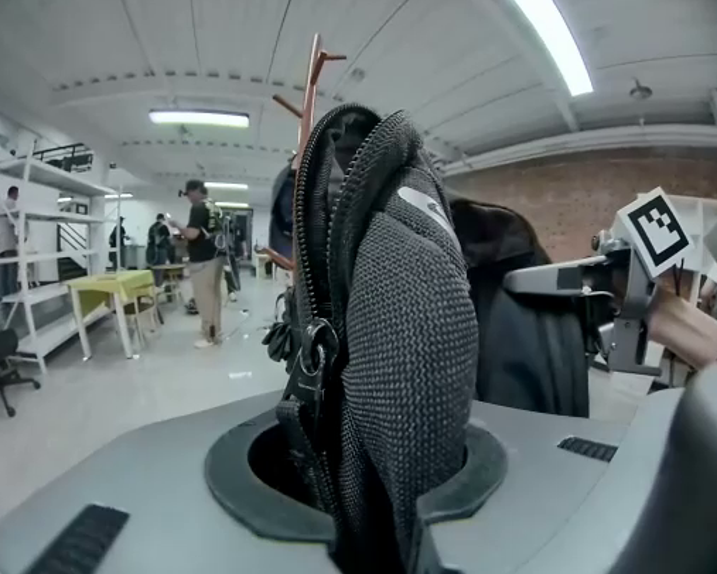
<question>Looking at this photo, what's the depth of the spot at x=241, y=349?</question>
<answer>2018 millimeters</answer>
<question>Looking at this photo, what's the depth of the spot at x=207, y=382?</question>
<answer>1433 millimeters</answer>
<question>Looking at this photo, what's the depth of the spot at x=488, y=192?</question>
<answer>3134 millimeters</answer>
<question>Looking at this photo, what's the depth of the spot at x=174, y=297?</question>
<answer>3220 millimeters</answer>
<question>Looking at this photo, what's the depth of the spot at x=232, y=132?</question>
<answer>2676 millimeters</answer>
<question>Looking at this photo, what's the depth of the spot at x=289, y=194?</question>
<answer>494 millimeters</answer>
